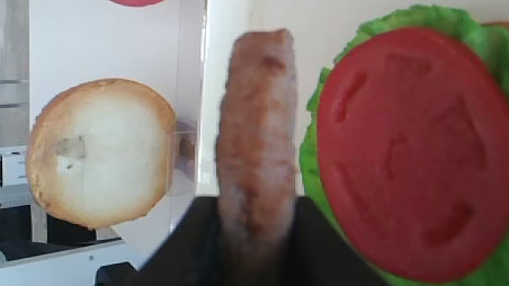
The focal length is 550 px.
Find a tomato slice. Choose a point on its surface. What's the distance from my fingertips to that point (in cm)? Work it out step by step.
Where the fingertips would meet: pixel (251, 232), depth ~ 12.2 cm
Tomato slice: pixel (421, 153), depth ~ 17.8 cm
Forward = object depth - fingertip depth = 17.8 - 12.2 = 5.6 cm
Right of the fingertips ~ 5.5 cm
Down from the fingertips ~ -1.4 cm
Total distance = sqrt(forward**2 + right**2 + down**2) = sqrt(5.6**2 + 5.5**2 + (-1.4)**2) = 8.0 cm
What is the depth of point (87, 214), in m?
0.34
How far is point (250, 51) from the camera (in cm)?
11.8
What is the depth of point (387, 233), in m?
0.19
